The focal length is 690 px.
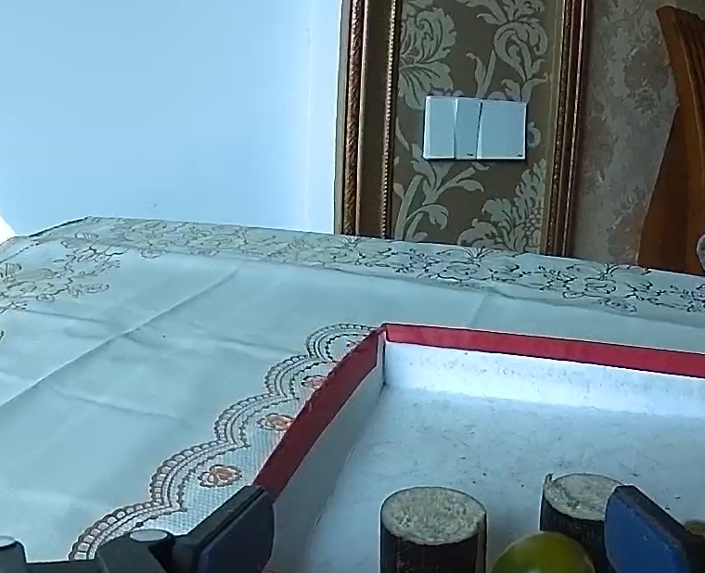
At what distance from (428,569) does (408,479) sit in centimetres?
9.1

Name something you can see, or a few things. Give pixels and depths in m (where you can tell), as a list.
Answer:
- red-rimmed tray [634, 357]: 0.331 m
- lace-patterned tablecloth [32, 383]

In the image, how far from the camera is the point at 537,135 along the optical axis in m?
1.040

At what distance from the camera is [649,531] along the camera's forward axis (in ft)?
0.359

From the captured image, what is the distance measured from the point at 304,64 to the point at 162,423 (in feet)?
2.230

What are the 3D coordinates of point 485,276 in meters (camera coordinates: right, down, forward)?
(0.112, -0.009, 0.580)

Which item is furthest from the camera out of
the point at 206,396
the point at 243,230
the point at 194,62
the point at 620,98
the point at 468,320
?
the point at 620,98

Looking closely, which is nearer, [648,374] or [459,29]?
[648,374]

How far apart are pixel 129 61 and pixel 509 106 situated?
0.546 meters

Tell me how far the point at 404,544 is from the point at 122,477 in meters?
0.144

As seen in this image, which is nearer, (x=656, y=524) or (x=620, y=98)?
(x=656, y=524)

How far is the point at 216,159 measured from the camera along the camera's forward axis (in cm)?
91.5

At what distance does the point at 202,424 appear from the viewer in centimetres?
32.7

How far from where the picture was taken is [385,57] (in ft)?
2.943

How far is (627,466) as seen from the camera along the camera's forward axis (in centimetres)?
28.6

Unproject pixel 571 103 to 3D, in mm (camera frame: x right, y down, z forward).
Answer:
(344, -298, 1048)

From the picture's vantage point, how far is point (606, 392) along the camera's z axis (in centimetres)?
33.5

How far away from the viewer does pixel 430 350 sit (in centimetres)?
35.2
